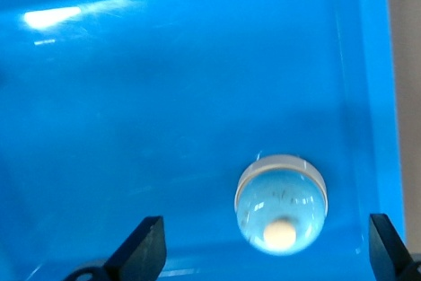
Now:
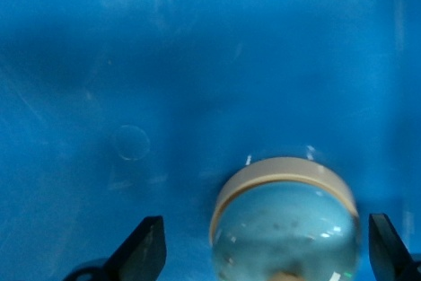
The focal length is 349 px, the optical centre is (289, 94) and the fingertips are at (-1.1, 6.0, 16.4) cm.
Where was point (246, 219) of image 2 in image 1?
[257, 191]
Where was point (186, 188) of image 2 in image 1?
[219, 176]
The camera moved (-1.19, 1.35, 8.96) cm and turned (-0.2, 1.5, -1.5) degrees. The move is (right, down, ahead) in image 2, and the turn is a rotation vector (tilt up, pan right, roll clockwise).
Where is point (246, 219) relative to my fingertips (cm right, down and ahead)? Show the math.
In image 1: (257, 191)
Lens distortion: small
Corrected for the turn = (257, 191) rotated by (0.2, -1.5, 1.5) degrees = (245, 189)
Shift in y = 189 - 219 = -30 px
Pixels from centre = 189 - 94 = 95 px
Depth = (focal length * move down - pixels from centre * move ahead) / shift = (349 * 1.35 - 95 * 8.96) / (-30) = (471.15 - 851.2) / (-30) = -380.05 / (-30) = 12.7 cm
Right of the camera = (x - centre x) * depth / focal length = (246 - 289) * 12.7 / 349 = -1.6 cm
Down from the camera = (y - centre y) * depth / focal length = (219 - 94) * 12.7 / 349 = 4.5 cm
From the fingertips = (right, down, depth) - fingertips = (-1.6, 4.5, 12.7) - (-1.1, 6.0, 16.4) = (-0.5, -1.5, -3.7) cm
Is that point where the fingertips would close? no
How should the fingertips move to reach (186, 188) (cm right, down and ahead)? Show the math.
In image 1: (219, 176)
Lens distortion: small
Corrected for the turn = (219, 176) rotated by (0.2, -1.5, 1.5) degrees = (207, 173)
Shift in x = 207 - 186 = 21 px
Pixels from centre = 207 - 289 = -82 px
Depth = (focal length * move right - pixels from centre * move ahead) / shift = (349 * (-1.19) - (-82) * 8.96) / 21 = (-415.31 - (-734.72)) / 21 = 319.41 / 21 = 15.2 cm
Right of the camera = (x - centre x) * depth / focal length = (186 - 289) * 15.2 / 349 = -4.5 cm
Down from the camera = (y - centre y) * depth / focal length = (188 - 94) * 15.2 / 349 = 4.1 cm
From the fingertips = (right, down, depth) - fingertips = (-4.5, 4.1, 15.2) - (-1.1, 6.0, 16.4) = (-3.4, -1.9, -1.2) cm
Is that point where the fingertips would close? no
